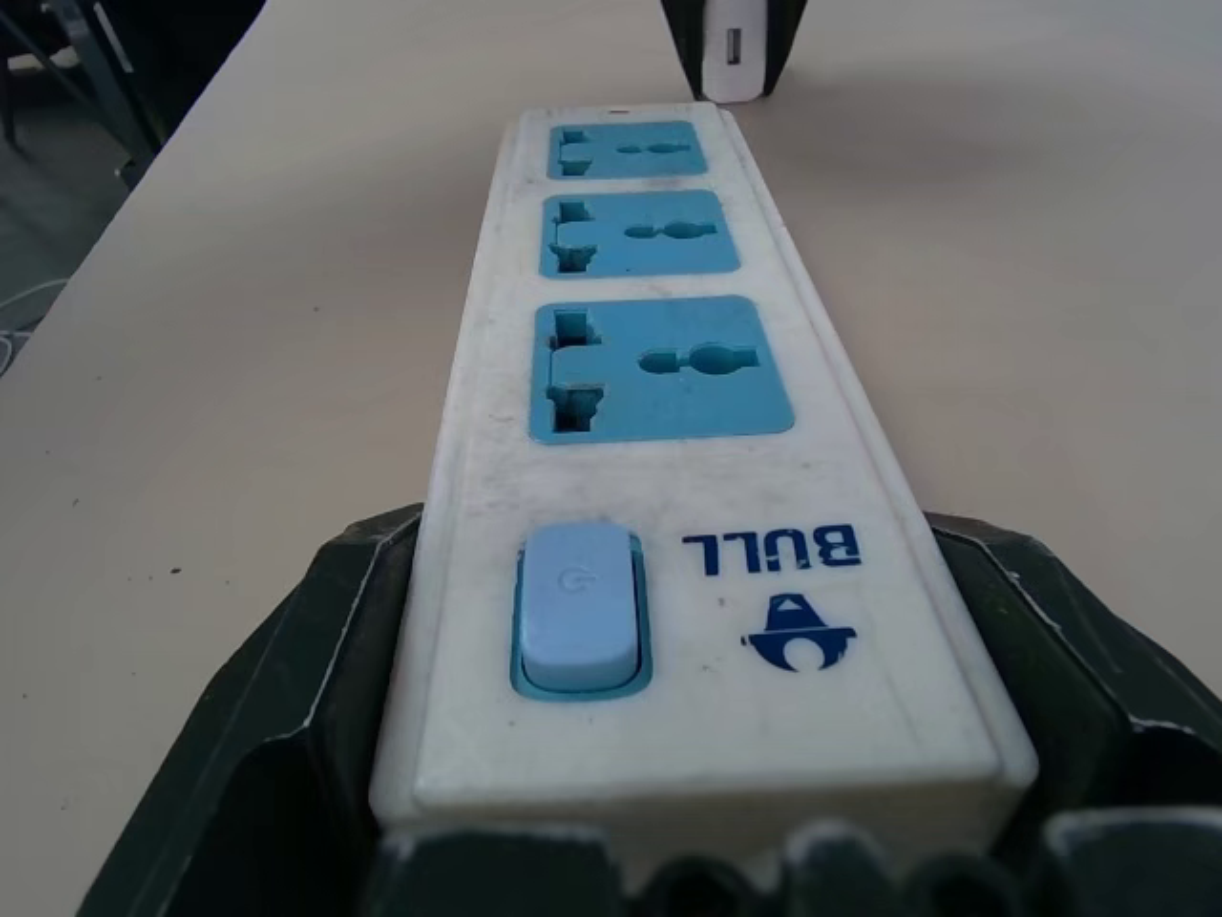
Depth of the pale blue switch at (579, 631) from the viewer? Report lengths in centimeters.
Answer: 6.9 cm
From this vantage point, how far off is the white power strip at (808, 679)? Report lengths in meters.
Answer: 0.068 m
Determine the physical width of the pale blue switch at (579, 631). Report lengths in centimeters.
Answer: 1.1 cm
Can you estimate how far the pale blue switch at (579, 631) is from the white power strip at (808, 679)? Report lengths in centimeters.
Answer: 2.1 cm
